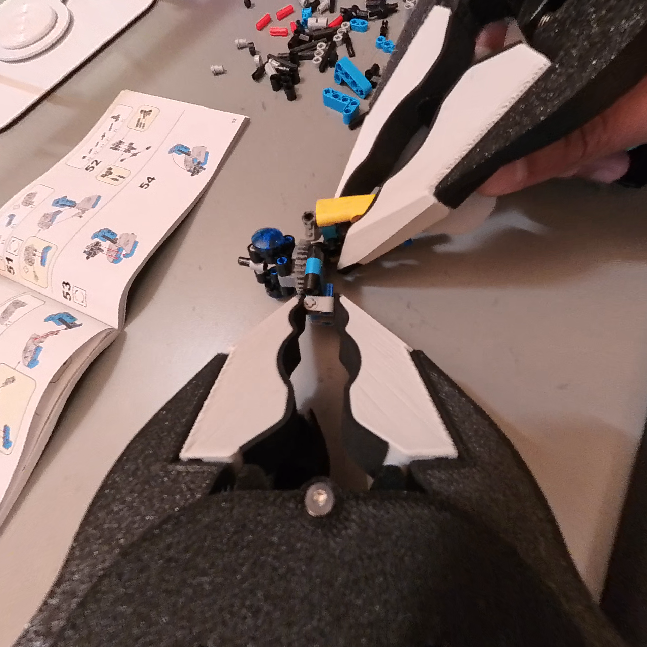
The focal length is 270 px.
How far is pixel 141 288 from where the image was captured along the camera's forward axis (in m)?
0.180

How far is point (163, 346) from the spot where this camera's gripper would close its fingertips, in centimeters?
10.3

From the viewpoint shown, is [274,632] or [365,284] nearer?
[274,632]

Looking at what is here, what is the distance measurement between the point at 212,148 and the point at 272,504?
0.782 ft

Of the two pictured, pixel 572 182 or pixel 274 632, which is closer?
pixel 274 632

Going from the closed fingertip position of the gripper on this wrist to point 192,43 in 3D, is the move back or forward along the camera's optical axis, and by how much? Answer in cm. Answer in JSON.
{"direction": "forward", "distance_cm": 9.4}

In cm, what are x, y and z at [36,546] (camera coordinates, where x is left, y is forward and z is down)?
(15.0, 14.2, 11.7)

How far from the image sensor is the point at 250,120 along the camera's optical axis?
0.212 m

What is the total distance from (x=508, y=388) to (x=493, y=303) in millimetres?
46

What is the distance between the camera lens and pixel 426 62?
104 millimetres

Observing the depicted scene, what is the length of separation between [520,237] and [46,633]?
0.221 meters

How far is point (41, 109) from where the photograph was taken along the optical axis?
24.4 cm

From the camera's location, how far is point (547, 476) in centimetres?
12.7

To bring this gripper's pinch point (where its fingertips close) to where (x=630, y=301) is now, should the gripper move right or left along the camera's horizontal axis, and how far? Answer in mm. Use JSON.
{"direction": "right", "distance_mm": 163}

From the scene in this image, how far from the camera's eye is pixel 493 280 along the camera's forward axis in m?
0.156

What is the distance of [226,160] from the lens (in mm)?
204

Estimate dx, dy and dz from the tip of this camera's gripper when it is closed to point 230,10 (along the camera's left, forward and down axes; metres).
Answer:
(0.086, 0.101, -0.278)

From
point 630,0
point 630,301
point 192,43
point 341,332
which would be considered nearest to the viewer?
point 630,0

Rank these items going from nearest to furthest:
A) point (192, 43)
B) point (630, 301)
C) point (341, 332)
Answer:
point (341, 332), point (630, 301), point (192, 43)

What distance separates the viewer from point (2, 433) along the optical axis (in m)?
0.146

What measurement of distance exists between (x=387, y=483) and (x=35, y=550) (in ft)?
0.667

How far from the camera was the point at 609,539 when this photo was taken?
11.8 cm

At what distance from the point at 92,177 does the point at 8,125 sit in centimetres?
13.2

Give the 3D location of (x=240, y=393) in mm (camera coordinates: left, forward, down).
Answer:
(24, 78, 20)

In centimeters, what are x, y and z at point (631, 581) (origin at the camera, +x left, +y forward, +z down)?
(-12.2, 10.8, 10.2)

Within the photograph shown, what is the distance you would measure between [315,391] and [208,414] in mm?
83
